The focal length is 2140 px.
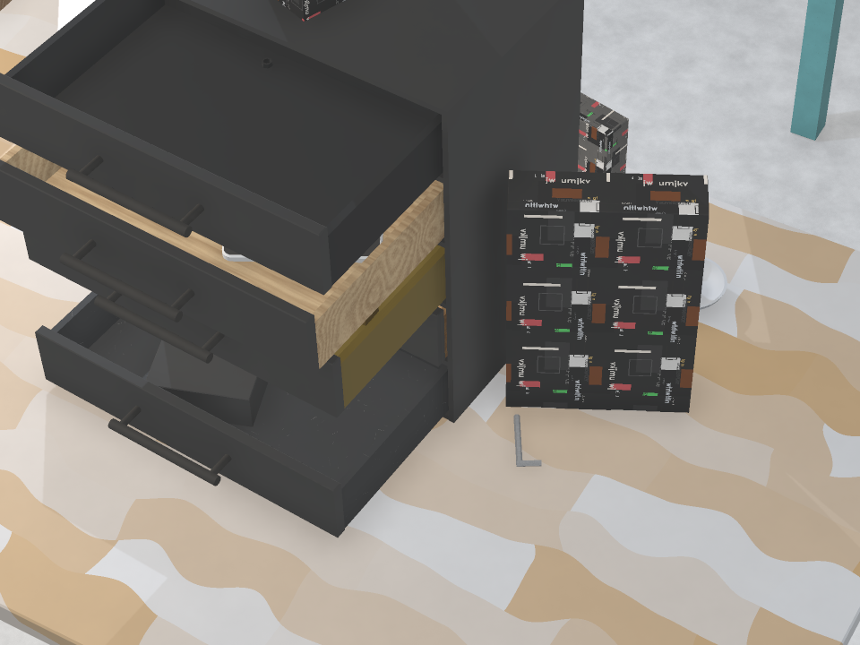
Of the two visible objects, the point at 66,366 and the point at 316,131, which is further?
the point at 66,366

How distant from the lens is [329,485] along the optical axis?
80.50 inches

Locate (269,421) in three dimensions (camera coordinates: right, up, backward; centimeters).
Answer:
(-16.5, -10.2, -219.6)

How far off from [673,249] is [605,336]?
0.454 ft

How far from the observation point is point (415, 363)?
2.246m

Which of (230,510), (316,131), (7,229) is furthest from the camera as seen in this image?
(7,229)

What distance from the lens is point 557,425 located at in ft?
7.205

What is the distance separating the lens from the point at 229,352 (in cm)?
201.6

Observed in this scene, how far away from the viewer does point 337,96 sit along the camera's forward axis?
2.030m

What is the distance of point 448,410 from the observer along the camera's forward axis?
7.232ft

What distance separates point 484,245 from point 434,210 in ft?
0.377

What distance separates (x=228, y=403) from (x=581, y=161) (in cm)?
47.0

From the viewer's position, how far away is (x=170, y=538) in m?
2.108

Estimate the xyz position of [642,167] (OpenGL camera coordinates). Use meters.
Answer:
(0.380, 0.277, -3.813)

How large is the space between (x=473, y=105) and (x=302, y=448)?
0.438 m

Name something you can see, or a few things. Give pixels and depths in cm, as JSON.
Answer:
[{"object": "hex key", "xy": [519, 446], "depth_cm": 217.0}]

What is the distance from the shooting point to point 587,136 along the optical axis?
227.8cm
